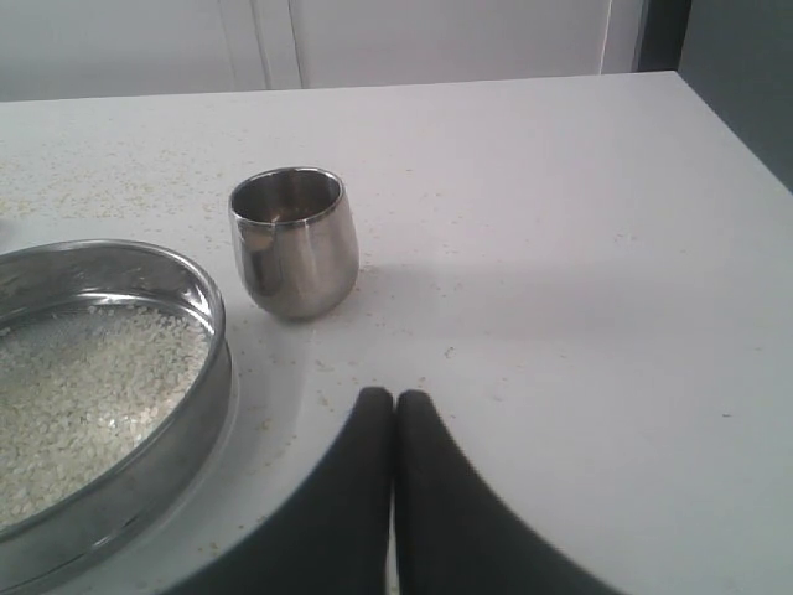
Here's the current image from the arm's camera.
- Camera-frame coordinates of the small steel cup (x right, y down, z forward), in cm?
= (-5.7, -1.5, 35.2)
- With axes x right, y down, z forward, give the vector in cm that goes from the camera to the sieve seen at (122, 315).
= (-17.4, 2.9, 39.1)
